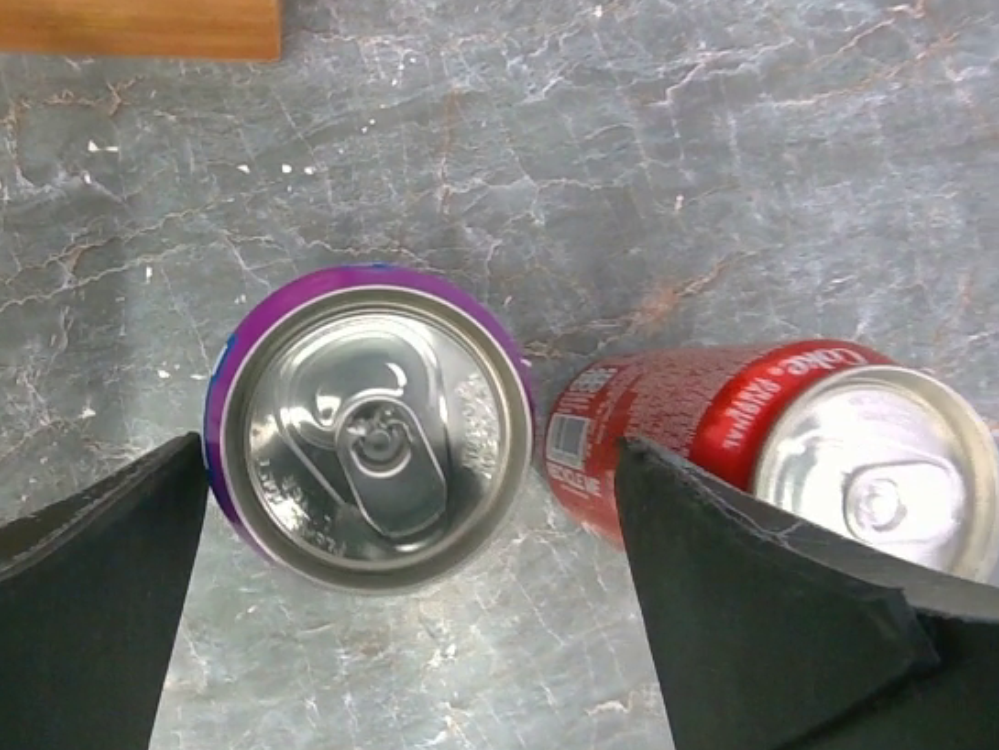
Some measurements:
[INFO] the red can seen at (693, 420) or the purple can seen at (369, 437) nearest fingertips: purple can
